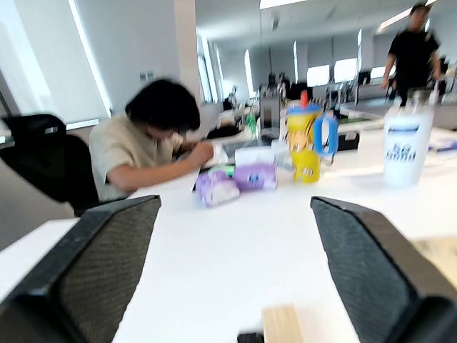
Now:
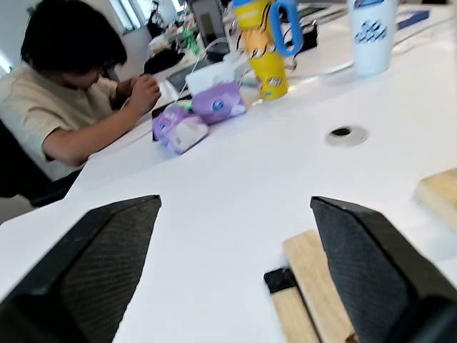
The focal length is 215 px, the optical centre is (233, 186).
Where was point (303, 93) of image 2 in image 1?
[331, 187]
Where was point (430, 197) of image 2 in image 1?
hidden
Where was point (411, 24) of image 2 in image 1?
[450, 151]
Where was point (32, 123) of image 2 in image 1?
[109, 155]
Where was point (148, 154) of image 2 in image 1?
[184, 200]
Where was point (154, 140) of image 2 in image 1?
[193, 191]
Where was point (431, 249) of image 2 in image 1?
out of view
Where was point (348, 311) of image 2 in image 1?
on the gripper
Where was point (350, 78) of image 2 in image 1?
[378, 184]
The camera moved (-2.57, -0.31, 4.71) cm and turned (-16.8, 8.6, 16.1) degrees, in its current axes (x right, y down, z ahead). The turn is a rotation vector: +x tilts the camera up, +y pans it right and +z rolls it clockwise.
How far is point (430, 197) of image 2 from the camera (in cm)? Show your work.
In image 1: hidden, so can't triangulate
Depth by eye ≈ 20.7 cm
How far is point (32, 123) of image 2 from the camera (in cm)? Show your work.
In image 1: (109, 155)
Lens distortion: small
Corrected for the turn = (109, 155) rotated by (16.8, -8.6, -16.1) degrees = (36, 128)
Shift in y = 128 - 123 = 5 px, too small to triangulate
Depth by eye ≈ 61.8 cm
